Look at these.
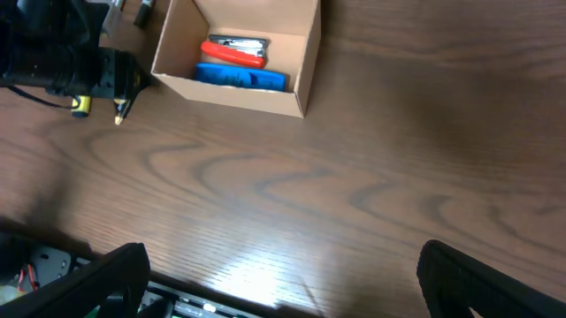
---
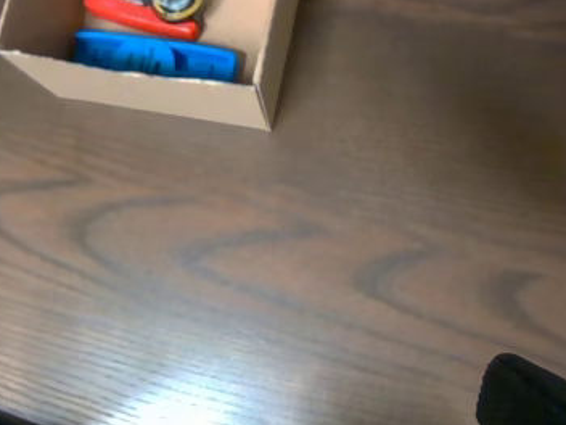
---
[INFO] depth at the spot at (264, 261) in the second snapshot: 40.8 centimeters
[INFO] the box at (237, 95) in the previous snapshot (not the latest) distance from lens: 37.2 centimeters
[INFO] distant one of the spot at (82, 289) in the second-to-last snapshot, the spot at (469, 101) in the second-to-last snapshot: The spot at (469, 101) in the second-to-last snapshot
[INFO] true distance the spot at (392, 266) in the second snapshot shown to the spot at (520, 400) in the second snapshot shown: 32.0 centimeters
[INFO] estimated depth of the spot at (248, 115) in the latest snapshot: 38.6 centimeters
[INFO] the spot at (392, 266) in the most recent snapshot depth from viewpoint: 40.2 centimeters
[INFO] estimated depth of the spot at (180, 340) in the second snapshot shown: 40.2 centimeters
